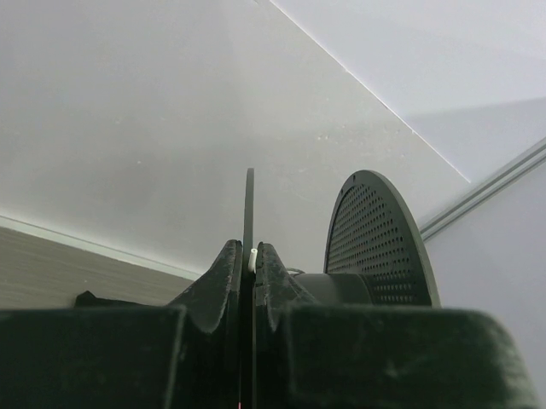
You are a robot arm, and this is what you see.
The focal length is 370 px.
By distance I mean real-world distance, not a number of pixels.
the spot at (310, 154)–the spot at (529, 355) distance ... 58 cm.
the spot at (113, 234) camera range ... 77 cm.
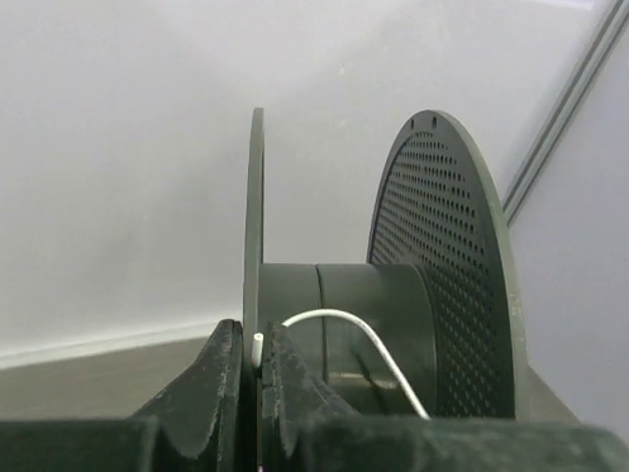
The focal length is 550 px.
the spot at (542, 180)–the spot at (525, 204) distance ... 6 cm.
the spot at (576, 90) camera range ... 98 cm.
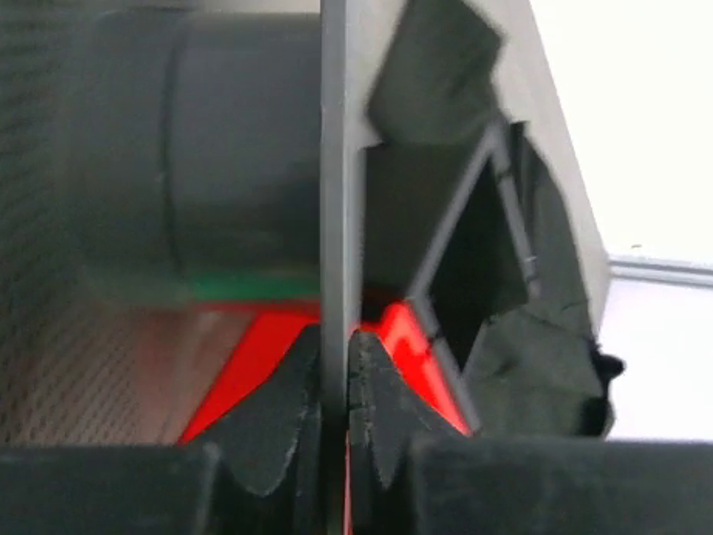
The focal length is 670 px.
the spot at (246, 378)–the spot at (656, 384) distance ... 81 cm.
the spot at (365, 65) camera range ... 38 cm.
